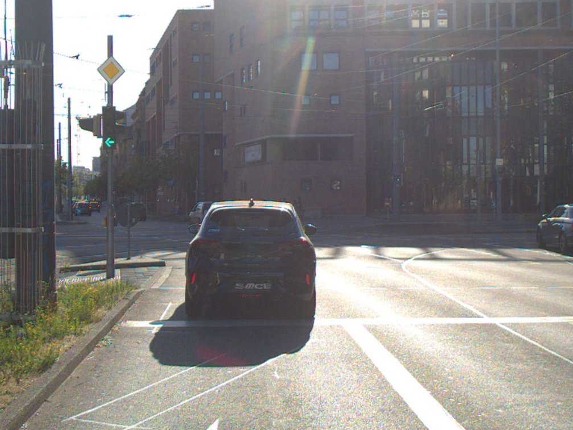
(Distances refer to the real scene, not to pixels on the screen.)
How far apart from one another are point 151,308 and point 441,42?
65.4m

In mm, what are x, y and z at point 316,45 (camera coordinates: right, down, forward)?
(2436, -13215, 74529)

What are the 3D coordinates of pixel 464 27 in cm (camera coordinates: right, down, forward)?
(1470, -1475, 7569)

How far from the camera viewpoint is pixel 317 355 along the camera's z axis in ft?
29.4

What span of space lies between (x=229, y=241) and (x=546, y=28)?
68.6 meters

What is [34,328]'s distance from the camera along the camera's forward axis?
8528 mm

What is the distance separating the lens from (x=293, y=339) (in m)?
10.0

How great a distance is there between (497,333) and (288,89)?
64974mm

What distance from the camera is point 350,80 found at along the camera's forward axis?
74613 millimetres

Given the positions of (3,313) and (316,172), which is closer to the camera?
(3,313)

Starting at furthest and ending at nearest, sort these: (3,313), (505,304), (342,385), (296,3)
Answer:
(296,3)
(505,304)
(3,313)
(342,385)

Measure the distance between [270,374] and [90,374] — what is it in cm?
157

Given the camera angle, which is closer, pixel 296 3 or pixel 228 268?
pixel 228 268

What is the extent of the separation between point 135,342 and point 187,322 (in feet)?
5.08

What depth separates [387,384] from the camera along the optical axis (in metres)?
7.67

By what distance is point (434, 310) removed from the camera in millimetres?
12650

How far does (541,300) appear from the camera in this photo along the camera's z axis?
1415 cm

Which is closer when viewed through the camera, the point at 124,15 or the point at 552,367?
the point at 552,367

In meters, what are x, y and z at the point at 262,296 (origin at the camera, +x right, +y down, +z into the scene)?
(-0.30, 0.94, 11.14)

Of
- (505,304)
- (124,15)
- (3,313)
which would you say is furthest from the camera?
(124,15)

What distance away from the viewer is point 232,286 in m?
10.8

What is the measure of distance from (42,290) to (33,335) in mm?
1939

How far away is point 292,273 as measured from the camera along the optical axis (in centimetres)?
1133
